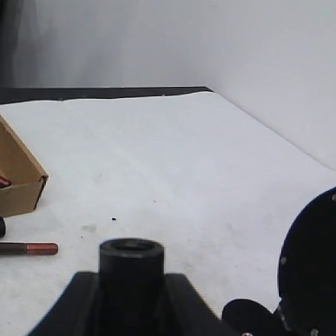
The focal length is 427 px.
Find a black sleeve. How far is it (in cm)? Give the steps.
Position in the image: (131, 261)
Endpoints: (100, 308), (160, 310)
Size in pixels = √((160 − 100)² + (310 − 308)²) = 60 px
Physical size ≈ 1.5 cm
Distance from the camera = focal length × physical size ÷ size in pixels = 427 × 1.5 ÷ 60 = 10.7 cm
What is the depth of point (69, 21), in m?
1.15
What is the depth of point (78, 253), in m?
0.37
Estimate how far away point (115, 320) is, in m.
0.11
